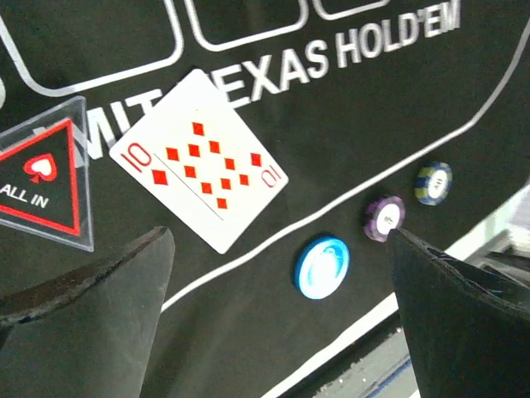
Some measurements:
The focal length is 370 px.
**If the image were cropped to keep only x >= width / 2, would the yellow-and-blue chip located at [434, 180] be cut out?**
no

**For a grab at the centre of this view, which way would the grab be too far relative to the yellow-and-blue chip located at [434, 180], right or left?**
left

